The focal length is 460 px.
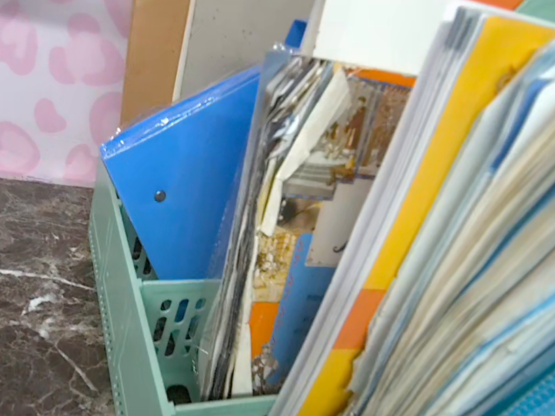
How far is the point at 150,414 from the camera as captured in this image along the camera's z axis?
219mm

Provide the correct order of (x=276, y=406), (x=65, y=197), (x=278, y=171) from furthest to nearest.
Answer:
(x=65, y=197) → (x=276, y=406) → (x=278, y=171)

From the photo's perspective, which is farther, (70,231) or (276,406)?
(70,231)

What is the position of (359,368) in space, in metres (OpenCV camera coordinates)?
(0.033, 0.065, 0.206)

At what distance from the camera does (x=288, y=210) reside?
227 millimetres

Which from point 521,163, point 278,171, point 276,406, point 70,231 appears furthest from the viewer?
point 70,231

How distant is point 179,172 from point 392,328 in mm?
162

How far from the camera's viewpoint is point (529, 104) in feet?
0.507

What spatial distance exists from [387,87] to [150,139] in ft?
0.436

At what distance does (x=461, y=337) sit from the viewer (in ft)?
0.572

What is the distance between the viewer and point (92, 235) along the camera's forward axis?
40.1 centimetres

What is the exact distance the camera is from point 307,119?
207 mm

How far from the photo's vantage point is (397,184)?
0.177 meters

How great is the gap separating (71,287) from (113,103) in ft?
0.705

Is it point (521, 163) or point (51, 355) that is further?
point (51, 355)

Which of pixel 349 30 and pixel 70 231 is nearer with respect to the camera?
pixel 349 30

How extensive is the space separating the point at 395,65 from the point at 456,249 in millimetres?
92

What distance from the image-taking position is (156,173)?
287 mm

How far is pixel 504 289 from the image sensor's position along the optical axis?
164 mm

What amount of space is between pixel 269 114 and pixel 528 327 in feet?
0.381

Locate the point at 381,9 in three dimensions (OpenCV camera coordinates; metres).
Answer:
(0.042, -0.081, 0.224)

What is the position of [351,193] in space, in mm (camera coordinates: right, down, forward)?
(33, -6, 239)

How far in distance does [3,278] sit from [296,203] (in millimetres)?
259
